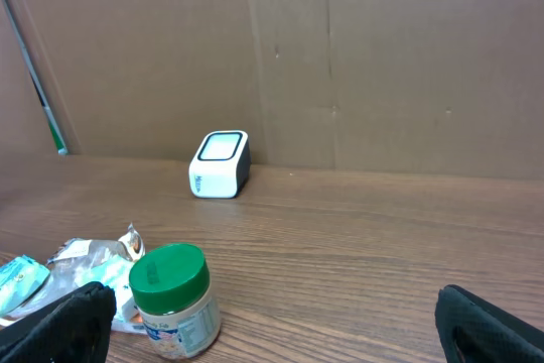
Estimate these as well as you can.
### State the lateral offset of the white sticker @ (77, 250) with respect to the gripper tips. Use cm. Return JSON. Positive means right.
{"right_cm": -25.6}

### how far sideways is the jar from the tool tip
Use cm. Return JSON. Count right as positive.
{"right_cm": -9.0}

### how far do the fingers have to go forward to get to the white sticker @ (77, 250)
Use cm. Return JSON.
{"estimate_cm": 25.6}

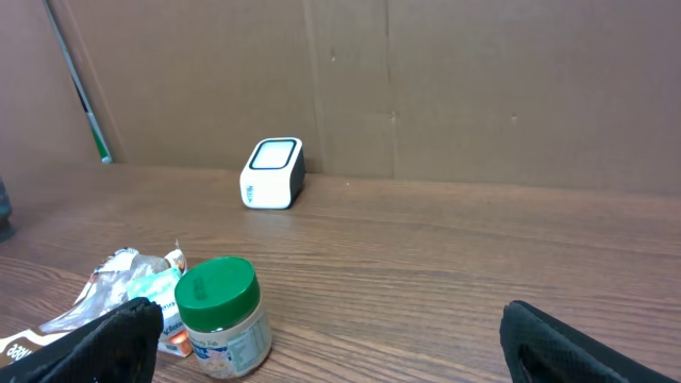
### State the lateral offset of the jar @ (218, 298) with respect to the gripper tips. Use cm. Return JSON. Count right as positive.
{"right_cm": -9.2}

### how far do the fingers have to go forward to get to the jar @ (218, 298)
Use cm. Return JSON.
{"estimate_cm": 13.3}

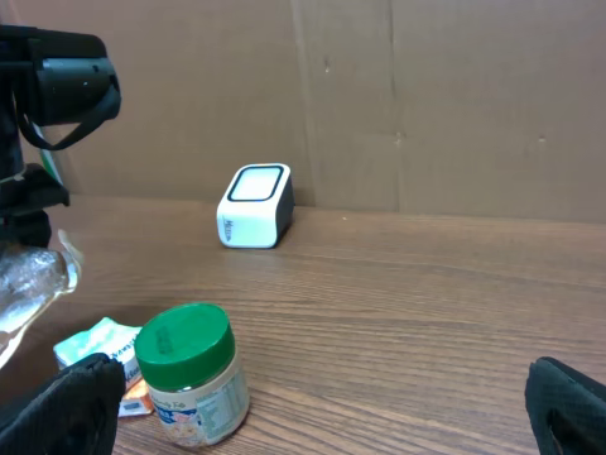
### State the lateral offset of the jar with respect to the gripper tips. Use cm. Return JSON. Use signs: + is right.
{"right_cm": -9.8}

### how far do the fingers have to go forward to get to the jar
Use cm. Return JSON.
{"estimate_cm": 14.0}

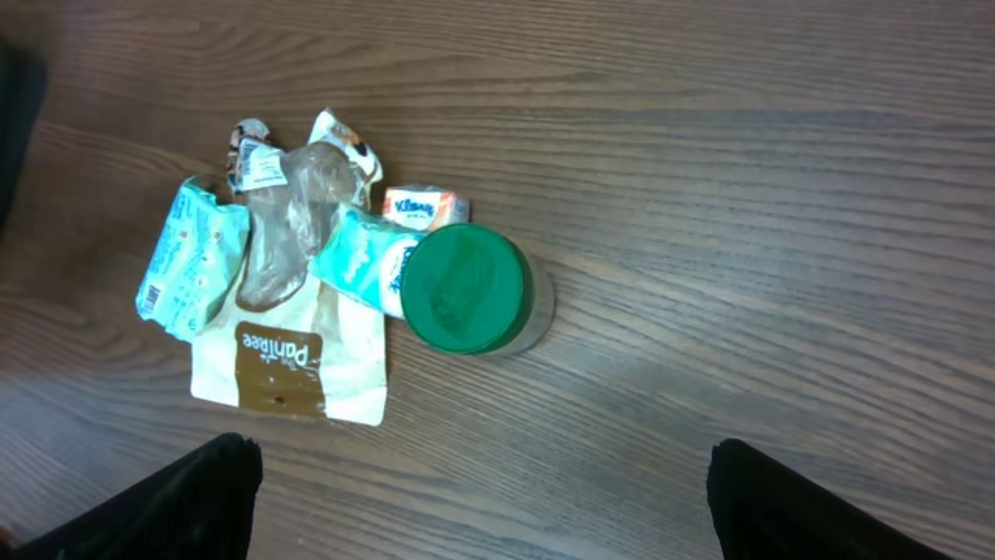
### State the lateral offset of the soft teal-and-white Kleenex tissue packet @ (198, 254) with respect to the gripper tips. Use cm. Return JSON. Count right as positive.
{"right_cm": -22.5}

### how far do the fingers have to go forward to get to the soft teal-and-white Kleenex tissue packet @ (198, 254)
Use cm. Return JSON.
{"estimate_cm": 27.9}

